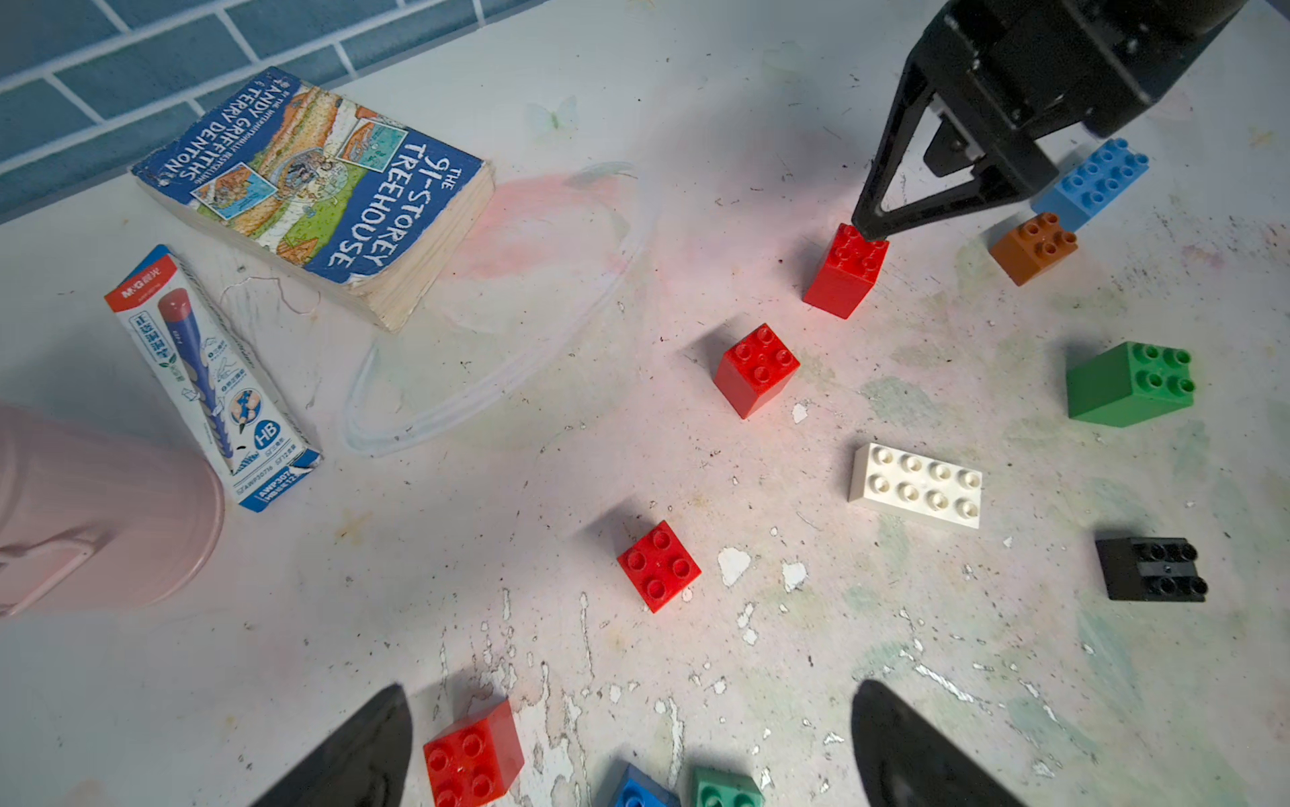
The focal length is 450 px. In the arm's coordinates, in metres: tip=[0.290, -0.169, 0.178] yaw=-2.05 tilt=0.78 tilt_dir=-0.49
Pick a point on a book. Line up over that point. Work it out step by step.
Book: pixel (297, 175)
Where the gripper would land: (630, 624)
Error right in the picture ~ -0.225 m
Error up in the picture ~ 0.271 m
Picture right, in the arm's axes = (cos(yaw), sin(yaw)) = (cos(-2.05), sin(-2.05)) = (-0.461, -0.887)
Picture up, in the arm's axes = (-sin(yaw), cos(yaw)) = (0.887, -0.461)
Move = error right * picture right + error up * picture up = -0.225 * (-0.461, -0.887) + 0.271 * (0.887, -0.461) = (0.344, 0.075) m
New position = tip + move = (0.290, -0.169) + (0.344, 0.075) = (0.634, -0.094) m
Length of the move = sqrt(0.344**2 + 0.075**2) = 0.352 m
Lined up to begin with (within 0.02 m)? 0.352 >= 0.02, so no
